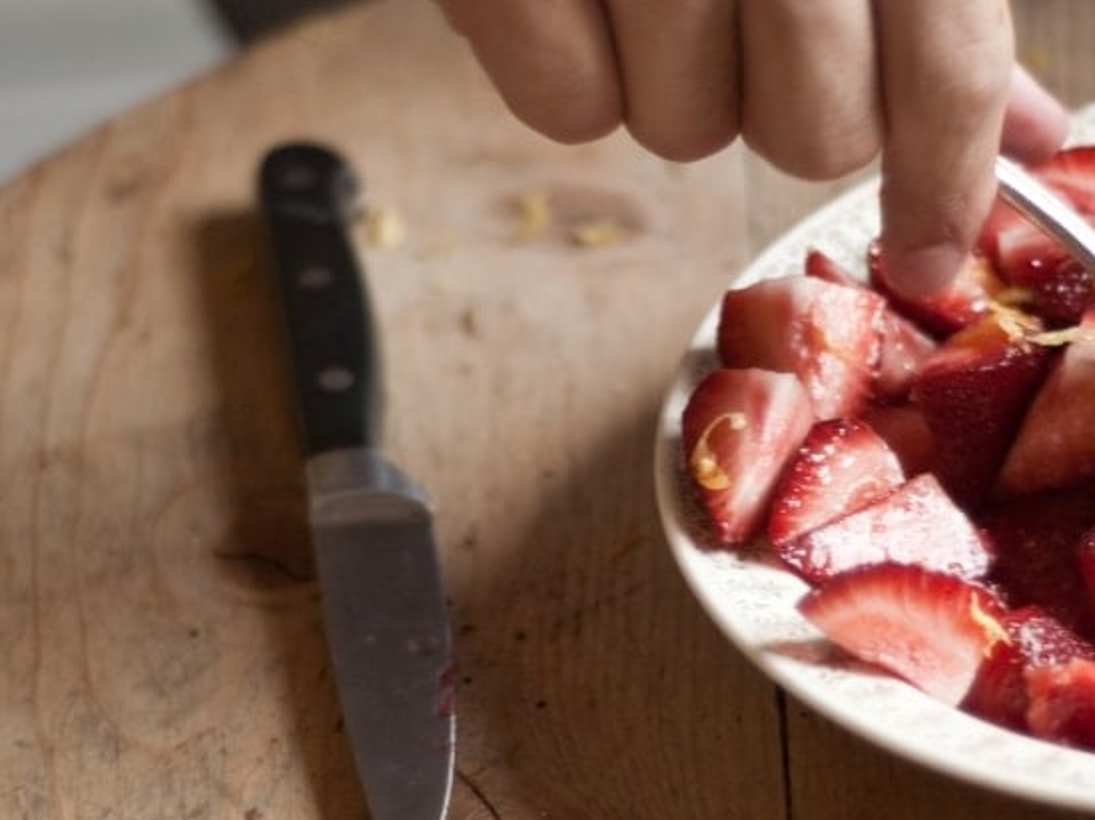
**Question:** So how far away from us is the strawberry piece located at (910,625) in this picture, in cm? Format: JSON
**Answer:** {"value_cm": 71.0}

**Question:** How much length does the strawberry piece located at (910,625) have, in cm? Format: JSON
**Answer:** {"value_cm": 3.7}

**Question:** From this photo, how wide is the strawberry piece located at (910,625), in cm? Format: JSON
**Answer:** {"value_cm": 2.1}

